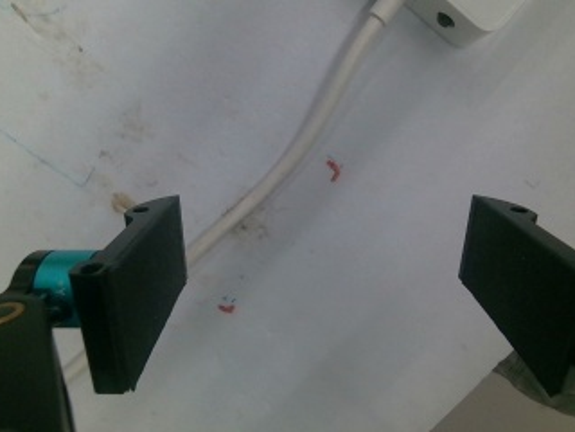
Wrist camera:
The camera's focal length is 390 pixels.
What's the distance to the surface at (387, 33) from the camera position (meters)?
around 0.187 meters
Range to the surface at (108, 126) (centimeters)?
around 20.0 centimeters
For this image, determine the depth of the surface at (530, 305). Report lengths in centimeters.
around 8.2 centimeters
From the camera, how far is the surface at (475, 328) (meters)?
around 0.218 meters
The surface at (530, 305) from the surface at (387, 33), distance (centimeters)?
around 15.0 centimeters
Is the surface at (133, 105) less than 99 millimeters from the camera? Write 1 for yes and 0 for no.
0
